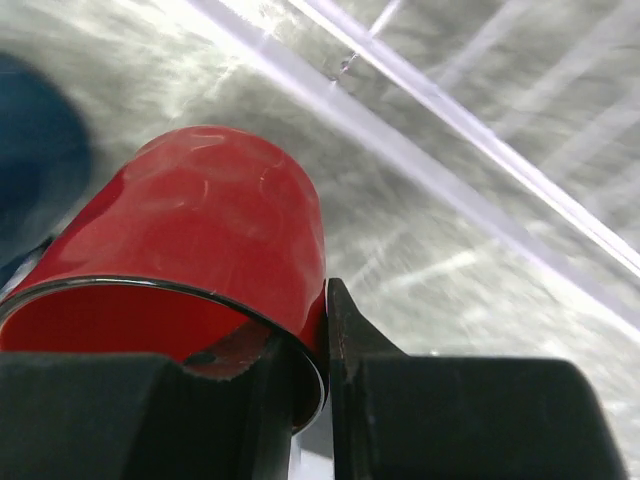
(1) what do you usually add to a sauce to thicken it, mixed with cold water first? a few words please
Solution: cornstarch, also called cornflour
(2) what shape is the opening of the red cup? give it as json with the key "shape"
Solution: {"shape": "round"}
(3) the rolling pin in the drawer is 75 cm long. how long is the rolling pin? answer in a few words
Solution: 75 cm
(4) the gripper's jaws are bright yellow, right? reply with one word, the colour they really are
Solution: black
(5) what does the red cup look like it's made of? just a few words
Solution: enamel-coated metal
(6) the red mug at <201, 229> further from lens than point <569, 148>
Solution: no
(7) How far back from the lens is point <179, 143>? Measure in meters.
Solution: ~0.139 metres
